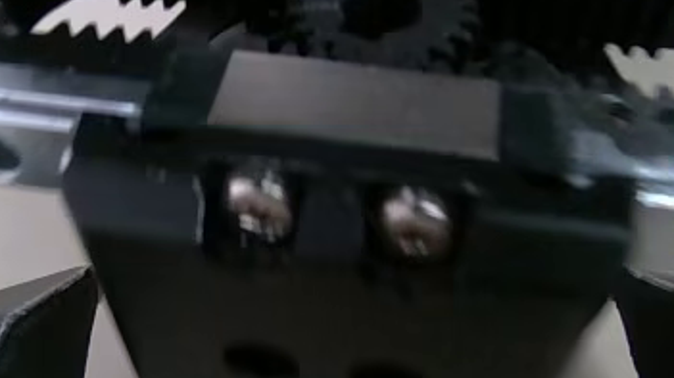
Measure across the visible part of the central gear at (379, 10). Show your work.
Actual span ≈ 1.8 cm
Opposite edges: (288, 0), (479, 21)
Span in the image = √((479 − 288)² + (21 − 0)²) = 192 px
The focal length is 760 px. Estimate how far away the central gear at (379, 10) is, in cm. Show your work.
Distance = focal length × actual span / span in the image = 760 × 1.8 / 192 = 7.1 cm
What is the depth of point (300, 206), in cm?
6.0
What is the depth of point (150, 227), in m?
0.061
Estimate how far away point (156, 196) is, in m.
0.060
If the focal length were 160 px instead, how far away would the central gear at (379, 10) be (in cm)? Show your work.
Distance = focal length × actual span / span in the image = 160 × 1.8 / 192 = 1.5 cm
